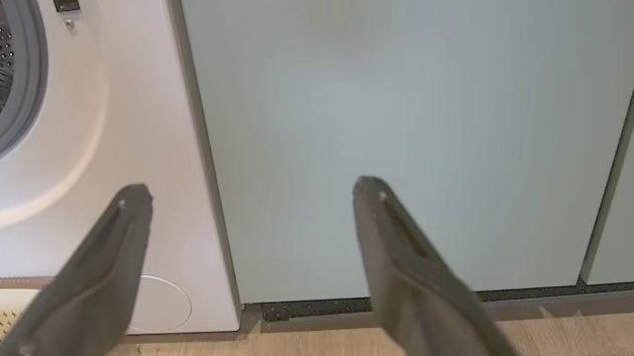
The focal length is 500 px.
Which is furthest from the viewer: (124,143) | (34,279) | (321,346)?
(321,346)

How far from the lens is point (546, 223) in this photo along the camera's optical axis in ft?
1.939

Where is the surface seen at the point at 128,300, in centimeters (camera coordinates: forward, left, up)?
(8.5, 3.3, -2.1)

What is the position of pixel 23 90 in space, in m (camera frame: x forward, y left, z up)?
(0.459, 0.294, 0.086)

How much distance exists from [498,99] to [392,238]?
441mm

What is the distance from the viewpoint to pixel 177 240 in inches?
22.27

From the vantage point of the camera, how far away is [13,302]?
0.596 m

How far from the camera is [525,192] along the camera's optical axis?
56.0 cm

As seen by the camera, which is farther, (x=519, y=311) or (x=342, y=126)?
(x=519, y=311)

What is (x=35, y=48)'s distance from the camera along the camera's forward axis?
0.434m

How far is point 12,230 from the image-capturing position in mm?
548

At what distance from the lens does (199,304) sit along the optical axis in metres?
0.632

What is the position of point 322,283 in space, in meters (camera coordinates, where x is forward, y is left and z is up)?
(0.624, -0.004, -0.128)

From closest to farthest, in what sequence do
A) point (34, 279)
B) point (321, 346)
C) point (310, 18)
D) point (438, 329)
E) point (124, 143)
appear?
point (438, 329)
point (310, 18)
point (124, 143)
point (34, 279)
point (321, 346)

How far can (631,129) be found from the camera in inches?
20.68

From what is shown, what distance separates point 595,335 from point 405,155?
1.290 feet

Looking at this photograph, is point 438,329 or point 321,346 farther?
point 321,346

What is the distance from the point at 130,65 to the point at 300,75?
0.516ft

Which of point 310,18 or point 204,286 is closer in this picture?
point 310,18

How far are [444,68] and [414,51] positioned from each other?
0.034 m

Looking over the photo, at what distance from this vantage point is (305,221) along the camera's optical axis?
0.561 meters

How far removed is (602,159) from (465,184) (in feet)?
0.456

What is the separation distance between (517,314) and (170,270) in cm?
47.0
